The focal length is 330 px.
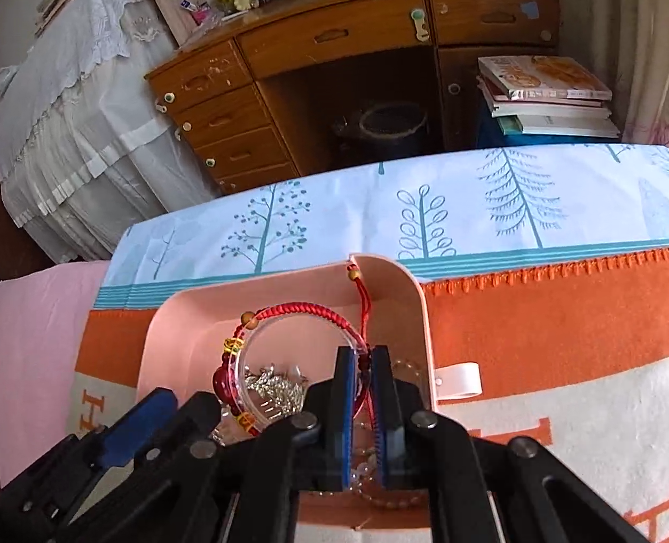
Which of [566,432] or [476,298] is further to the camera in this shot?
[476,298]

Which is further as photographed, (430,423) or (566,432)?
(566,432)

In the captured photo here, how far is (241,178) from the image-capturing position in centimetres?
113.3

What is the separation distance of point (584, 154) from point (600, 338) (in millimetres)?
175

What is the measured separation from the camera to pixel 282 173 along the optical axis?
3.607 feet

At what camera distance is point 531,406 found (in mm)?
141

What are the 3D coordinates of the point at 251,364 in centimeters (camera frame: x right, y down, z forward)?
(-3.6, 4.0, 13.4)

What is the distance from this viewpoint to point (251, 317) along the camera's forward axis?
5.30 inches

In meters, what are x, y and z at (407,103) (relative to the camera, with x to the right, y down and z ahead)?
(0.257, -0.616, 1.057)

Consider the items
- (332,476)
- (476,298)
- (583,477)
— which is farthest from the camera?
(476,298)

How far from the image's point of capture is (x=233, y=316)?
8.76 inches

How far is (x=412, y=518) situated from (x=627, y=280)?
0.633 feet

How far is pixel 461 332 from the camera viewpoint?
0.176m

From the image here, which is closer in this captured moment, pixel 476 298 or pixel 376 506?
pixel 376 506

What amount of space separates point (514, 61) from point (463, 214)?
1.828 feet

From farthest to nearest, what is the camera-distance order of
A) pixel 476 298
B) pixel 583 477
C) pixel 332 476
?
pixel 476 298 > pixel 583 477 > pixel 332 476

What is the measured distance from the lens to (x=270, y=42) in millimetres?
686

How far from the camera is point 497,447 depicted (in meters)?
0.067

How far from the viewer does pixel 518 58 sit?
1.649ft

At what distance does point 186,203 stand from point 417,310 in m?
1.201

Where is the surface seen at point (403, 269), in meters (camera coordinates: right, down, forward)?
(0.032, -0.001, 0.152)

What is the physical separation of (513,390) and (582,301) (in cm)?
7.3

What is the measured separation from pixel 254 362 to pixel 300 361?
2.0cm
